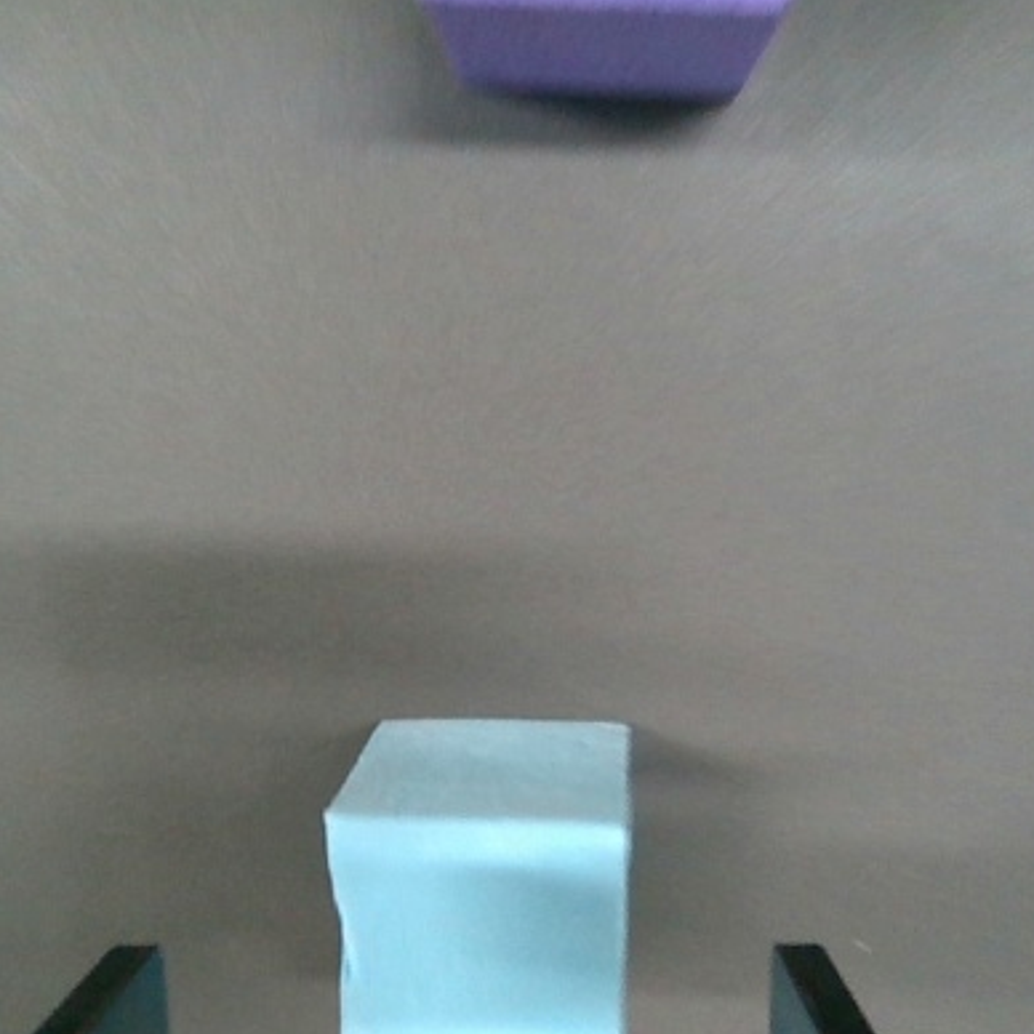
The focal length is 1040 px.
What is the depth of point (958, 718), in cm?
25.2
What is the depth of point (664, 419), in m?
0.239
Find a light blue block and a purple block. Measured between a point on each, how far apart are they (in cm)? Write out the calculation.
Light blue block: pixel (475, 832), depth ≈ 18.9 cm
Purple block: pixel (523, 33), depth ≈ 19.8 cm
Offset in the image plane ≈ 15.3 cm
Depth offset = 19.8 − 18.9 = 0.9 cm
Straight-line distance = √(offset in the image plane² + depth offset²) = √(15.3² + 0.9²) = 15.3 cm
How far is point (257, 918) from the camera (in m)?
0.275
